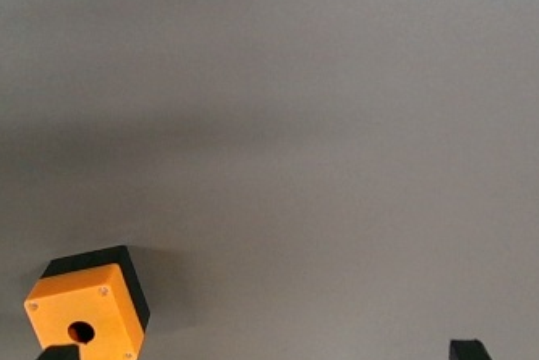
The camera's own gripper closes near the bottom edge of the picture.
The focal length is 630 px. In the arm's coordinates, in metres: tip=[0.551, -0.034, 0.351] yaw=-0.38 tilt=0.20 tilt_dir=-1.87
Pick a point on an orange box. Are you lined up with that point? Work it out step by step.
Orange box: at (86, 302)
Spot straight below the gripper: (281, 60)
Gap right in the image ≈ -0.160 m
Gap up in the image ≈ -0.181 m
Image right, in the arm's axes = (cos(yaw), sin(yaw)) = (cos(-0.38), sin(-0.38)) = (0.929, -0.371)
Image up, in the arm's axes = (-sin(yaw), cos(yaw)) = (0.371, 0.929)
Move = gap right × image right + gap up × image up = -0.160 × (0.929, -0.371) + (-0.181) × (0.371, 0.929) = (-0.216, -0.109) m
Goal = tip + move = (0.551, -0.034) + (-0.216, -0.109) = (0.335, -0.143) m
Length of the move = √((-0.216)² + (-0.109)²) = 0.242 m
Lined up (within 0.02 m)? 0.242 ≥ 0.02, so no
